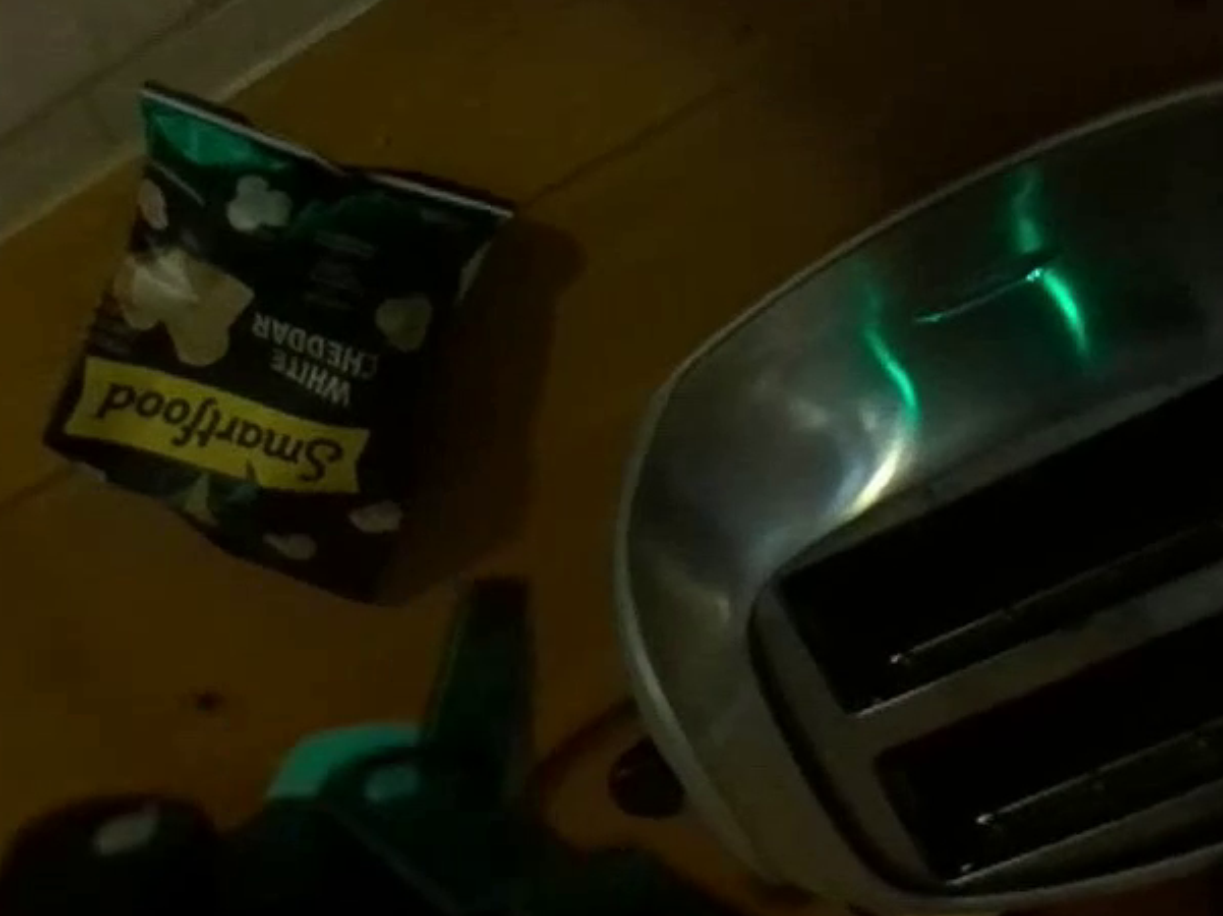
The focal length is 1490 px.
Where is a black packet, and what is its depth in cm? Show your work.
Location: (296, 271)
Edges: (199, 528), (324, 160)
Size in the image = √((324 - 199)² + (528 - 160)²) = 389 px
True size ≈ 13.5 cm
Distance = focal length · true size / size in the image = 1490 · 13.5 / 389 = 51.7 cm
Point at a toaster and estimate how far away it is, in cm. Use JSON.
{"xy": [1217, 373], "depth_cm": 31.3}
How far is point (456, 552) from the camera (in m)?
0.552
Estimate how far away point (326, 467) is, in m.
0.504
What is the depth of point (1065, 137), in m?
0.439
